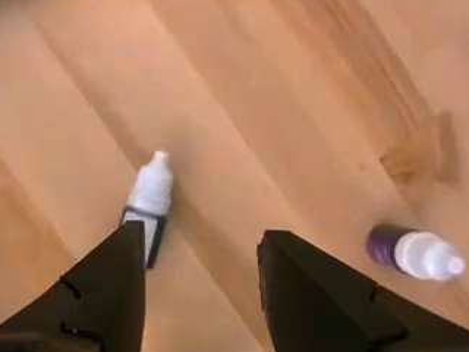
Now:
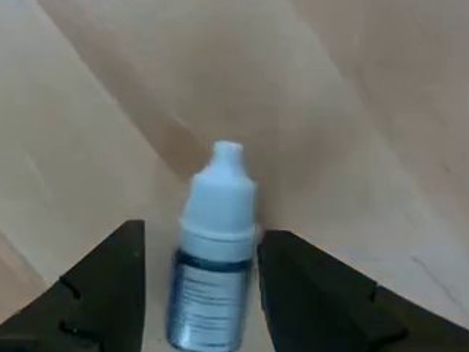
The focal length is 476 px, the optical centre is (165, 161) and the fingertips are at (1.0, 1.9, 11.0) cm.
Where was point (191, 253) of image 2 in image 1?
[134, 206]
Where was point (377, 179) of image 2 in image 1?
[253, 180]
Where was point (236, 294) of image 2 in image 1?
[155, 231]
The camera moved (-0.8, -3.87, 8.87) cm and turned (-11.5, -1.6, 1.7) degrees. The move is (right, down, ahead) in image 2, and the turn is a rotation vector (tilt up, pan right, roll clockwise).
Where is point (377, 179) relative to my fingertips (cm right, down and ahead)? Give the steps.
Same point in image 1: (253, 180)
Lens distortion: small
Corrected for the turn = (253, 180) rotated by (11.5, 1.6, -1.7) degrees = (267, 81)
Parallax in x = 267 - 377 = -110 px
Pixels from centre = 267 - 165 = 102 px
Depth = (focal length * move right - pixels from centre * move ahead) / parallax = (476 * (-0.8) - 102 * 8.87) / (-110) = (-380.8 - 904.74) / (-110) = -1285.54 / (-110) = 11.7 cm
Right of the camera = (x - centre x) * depth / focal length = (377 - 165) * 11.7 / 476 = 5.2 cm
Down from the camera = (y - centre y) * depth / focal length = (179 - 161) * 11.7 / 476 = 0.4 cm
Offset = (right, down, depth) - fingertips = (5.2, 0.4, 11.7) - (1.0, 1.9, 11.0) = (4.2, -1.5, 0.7) cm
If I closed now, would that point be between the fingertips? maybe
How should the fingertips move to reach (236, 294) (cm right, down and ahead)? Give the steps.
Same point in image 1: (155, 231)
Lens distortion: small
Corrected for the turn = (155, 231) rotated by (11.5, 1.6, -1.7) degrees = (169, 135)
Parallax in y = 135 - 294 = -159 px
Pixels from centre = 135 - 161 = -26 px
Depth = (focal length * move down - pixels from centre * move ahead) / parallax = (476 * (-3.87) - (-26) * 8.87) / (-159) = (-1842.12 - (-230.62)) / (-159) = -1611.5 / (-159) = 10.1 cm
Right of the camera = (x - centre x) * depth / focal length = (236 - 165) * 10.1 / 476 = 1.5 cm
Down from the camera = (y - centre y) * depth / focal length = (294 - 161) * 10.1 / 476 = 2.8 cm
Offset = (right, down, depth) - fingertips = (1.5, 2.8, 10.1) - (1.0, 1.9, 11.0) = (0.5, 0.9, -0.9) cm
If I closed now, would that point be between the fingertips? yes
